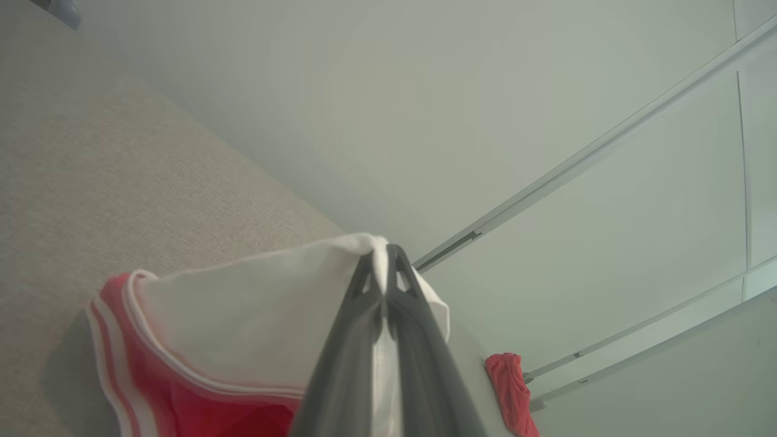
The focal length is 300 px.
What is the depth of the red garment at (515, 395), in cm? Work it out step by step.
Real size ≈ 6.0 cm
Opposite edges: (499, 400), (529, 392)
Size in pixels = √((529 − 499)² + (400 − 392)²) = 31 px
Depth = focal length × real size / size in pixels = 300 × 6.0 / 31 = 58.1 cm
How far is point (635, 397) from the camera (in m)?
1.149
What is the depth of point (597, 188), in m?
0.840
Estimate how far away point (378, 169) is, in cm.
74.5
